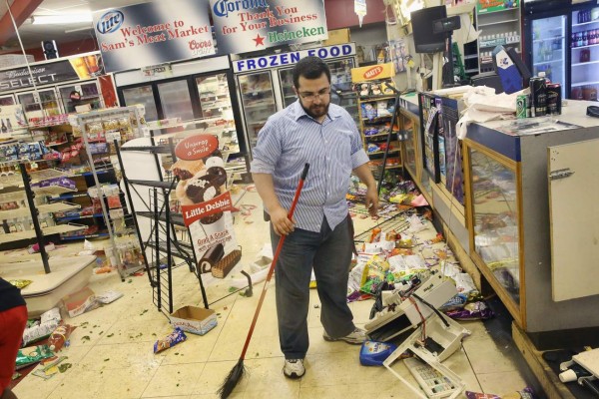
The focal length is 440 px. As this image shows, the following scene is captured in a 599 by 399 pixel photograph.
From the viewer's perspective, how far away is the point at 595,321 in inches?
85.1

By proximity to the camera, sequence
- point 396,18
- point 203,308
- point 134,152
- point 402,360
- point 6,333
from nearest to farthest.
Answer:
point 6,333
point 402,360
point 203,308
point 134,152
point 396,18

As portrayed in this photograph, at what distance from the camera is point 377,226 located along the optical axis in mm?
5141

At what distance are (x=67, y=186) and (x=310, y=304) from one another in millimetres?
3440

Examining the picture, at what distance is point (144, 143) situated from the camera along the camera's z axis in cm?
436

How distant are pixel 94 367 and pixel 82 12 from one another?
710cm

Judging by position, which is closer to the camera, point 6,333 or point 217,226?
point 6,333

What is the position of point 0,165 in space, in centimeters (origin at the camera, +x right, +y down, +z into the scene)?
(-390, -45, 575)

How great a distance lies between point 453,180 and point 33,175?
4213 millimetres

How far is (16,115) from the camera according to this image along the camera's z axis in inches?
283

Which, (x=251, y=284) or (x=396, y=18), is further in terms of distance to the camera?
(x=396, y=18)

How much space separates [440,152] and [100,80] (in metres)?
5.17

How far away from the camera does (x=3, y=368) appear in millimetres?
2189

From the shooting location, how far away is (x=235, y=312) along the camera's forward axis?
3727 mm

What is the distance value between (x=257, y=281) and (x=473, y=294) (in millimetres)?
1959

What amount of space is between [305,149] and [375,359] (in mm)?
1372

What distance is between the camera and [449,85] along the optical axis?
443 cm

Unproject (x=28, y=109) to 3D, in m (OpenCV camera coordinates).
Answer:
(-4.91, -1.64, 7.98)

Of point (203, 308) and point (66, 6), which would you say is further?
point (66, 6)

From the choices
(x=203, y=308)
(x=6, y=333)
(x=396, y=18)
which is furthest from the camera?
(x=396, y=18)

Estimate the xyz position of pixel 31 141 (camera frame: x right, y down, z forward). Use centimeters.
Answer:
(-366, -80, 601)

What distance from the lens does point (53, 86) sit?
7.37 m

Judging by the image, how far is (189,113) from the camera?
8.88 m
